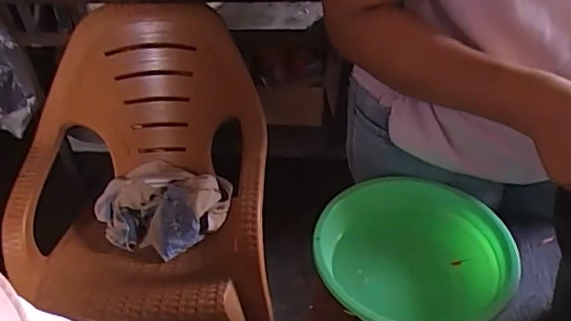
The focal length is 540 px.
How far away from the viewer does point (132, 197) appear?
1303 mm

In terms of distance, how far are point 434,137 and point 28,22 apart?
1.169 meters

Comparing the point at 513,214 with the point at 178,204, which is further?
the point at 178,204

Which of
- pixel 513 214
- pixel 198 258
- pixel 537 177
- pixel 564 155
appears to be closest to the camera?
pixel 564 155

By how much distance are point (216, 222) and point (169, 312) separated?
0.260 metres

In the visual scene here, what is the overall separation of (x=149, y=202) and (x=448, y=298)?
2.642 feet

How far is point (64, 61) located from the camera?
1.390 meters

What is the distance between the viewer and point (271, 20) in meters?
2.632

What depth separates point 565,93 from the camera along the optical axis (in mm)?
475

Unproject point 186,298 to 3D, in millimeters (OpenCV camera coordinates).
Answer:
(-211, 292, 1142)

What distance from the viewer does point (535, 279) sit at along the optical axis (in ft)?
2.299

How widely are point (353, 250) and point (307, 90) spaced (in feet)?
2.702

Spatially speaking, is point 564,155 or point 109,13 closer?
point 564,155

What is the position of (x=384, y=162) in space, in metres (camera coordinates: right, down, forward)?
(0.136, 0.003, 0.747)

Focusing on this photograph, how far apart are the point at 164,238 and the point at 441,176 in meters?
0.726

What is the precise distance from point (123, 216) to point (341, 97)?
630 mm

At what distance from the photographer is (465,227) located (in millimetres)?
680

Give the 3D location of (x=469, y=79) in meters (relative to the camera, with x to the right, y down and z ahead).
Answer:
(0.179, -0.078, 0.534)

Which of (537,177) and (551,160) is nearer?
(551,160)

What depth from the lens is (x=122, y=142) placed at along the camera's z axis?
1402mm

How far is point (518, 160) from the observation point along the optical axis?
688 millimetres

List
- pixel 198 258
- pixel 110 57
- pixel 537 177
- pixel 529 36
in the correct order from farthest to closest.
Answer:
pixel 110 57
pixel 198 258
pixel 537 177
pixel 529 36

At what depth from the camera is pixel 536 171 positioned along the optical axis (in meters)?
0.698
